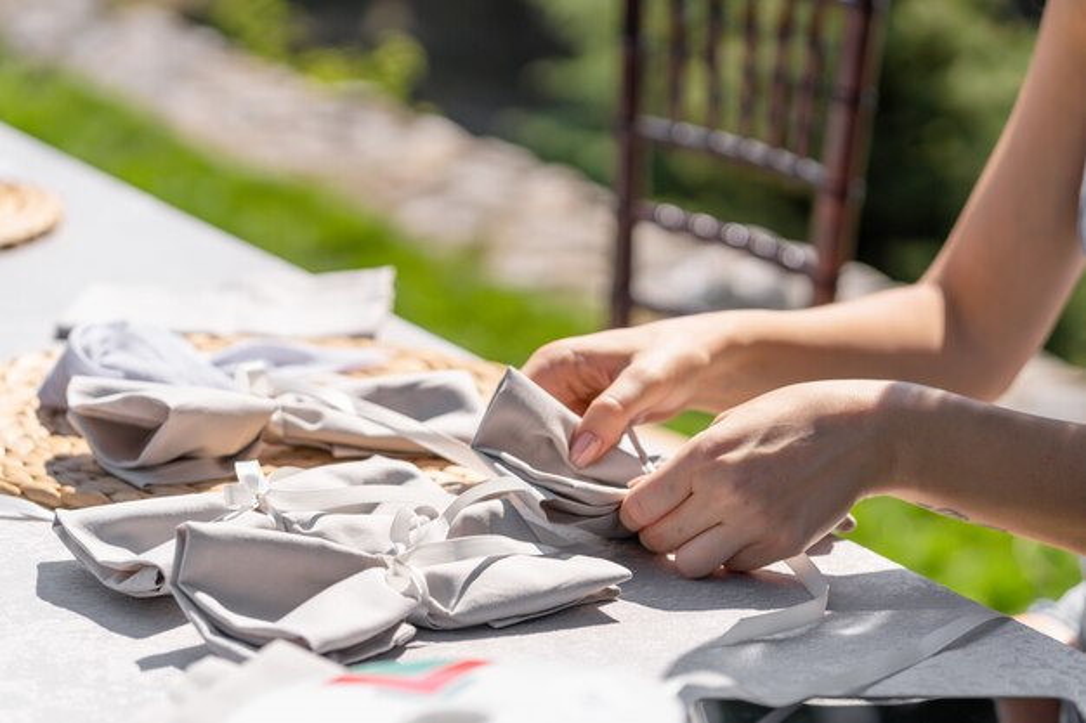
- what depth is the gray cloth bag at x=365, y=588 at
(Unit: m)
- 1.132 metres.
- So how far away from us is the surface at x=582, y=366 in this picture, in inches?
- About 53.0 inches from the camera.
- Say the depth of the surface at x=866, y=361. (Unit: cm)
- Roughly 148.6 centimetres.
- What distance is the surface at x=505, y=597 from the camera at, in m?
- Approximately 1.153 metres.
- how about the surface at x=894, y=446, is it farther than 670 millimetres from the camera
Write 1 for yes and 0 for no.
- 1
